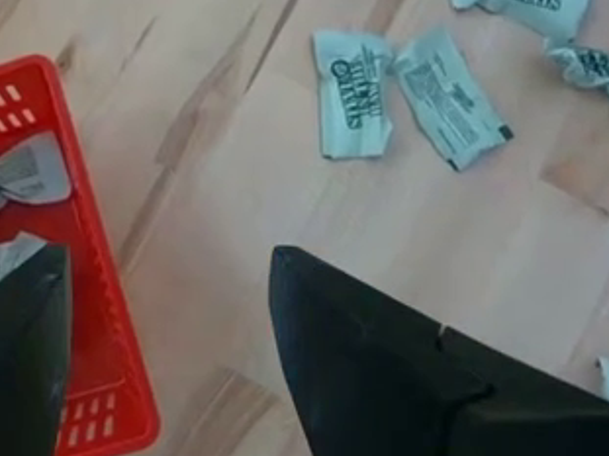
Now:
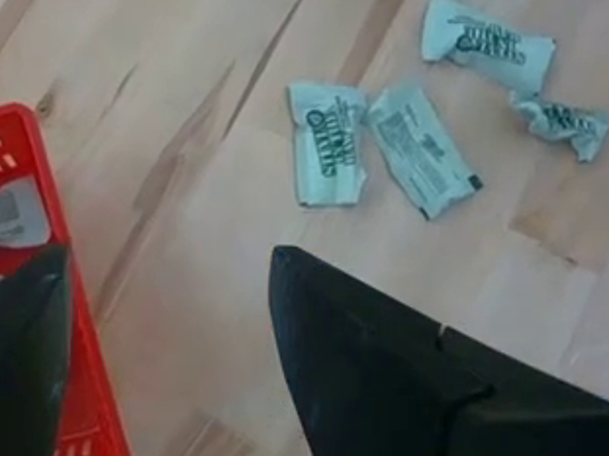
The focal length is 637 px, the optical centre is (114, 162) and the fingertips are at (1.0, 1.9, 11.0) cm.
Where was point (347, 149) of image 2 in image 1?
[373, 100]
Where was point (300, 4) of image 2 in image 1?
out of view
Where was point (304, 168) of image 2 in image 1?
[328, 120]
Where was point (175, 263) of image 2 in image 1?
[197, 218]
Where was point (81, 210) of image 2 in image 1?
[102, 165]
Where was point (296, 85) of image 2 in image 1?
[321, 34]
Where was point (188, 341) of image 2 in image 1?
[211, 296]
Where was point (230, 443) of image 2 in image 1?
[253, 396]
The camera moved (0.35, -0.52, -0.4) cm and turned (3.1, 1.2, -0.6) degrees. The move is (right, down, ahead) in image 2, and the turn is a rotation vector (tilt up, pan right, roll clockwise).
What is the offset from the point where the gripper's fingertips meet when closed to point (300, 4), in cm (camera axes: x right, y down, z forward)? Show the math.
In image 1: out of view, so can't triangulate
Depth by eye ≈ 31.5 cm
Right of the camera = (x - centre x) * depth / focal length = (300 - 114) * 31.5 / 637 = 9.2 cm
Down from the camera = (y - centre y) * depth / focal length = (4 - 162) * 31.5 / 637 = -7.8 cm
Offset = (right, down, depth) - fingertips = (9.2, -7.8, 31.5) - (1.0, 1.9, 11.0) = (8.2, -9.7, 20.5) cm
Between the fingers? no
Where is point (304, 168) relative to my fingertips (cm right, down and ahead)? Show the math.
In image 1: (328, 120)
Lens distortion: small
With the camera's turn undone = (328, 120) rotated by (-3.1, -1.2, 0.6) degrees = (313, 157)
Shift in y = 157 - 168 = -11 px
Pixels from centre = 157 - 162 = -5 px
Depth = (focal length * move down - pixels from centre * move ahead) / shift = (637 * (-0.52) - (-5) * (-0.4)) / (-11) = (-331.24 - 2) / (-11) = -333.24 / (-11) = 30.3 cm
Right of the camera = (x - centre x) * depth / focal length = (304 - 114) * 30.3 / 637 = 9.0 cm
Down from the camera = (y - centre y) * depth / focal length = (168 - 162) * 30.3 / 637 = 0.3 cm
Offset = (right, down, depth) - fingertips = (9.0, 0.3, 30.3) - (1.0, 1.9, 11.0) = (8.0, -1.6, 19.3) cm
Between the fingers? no
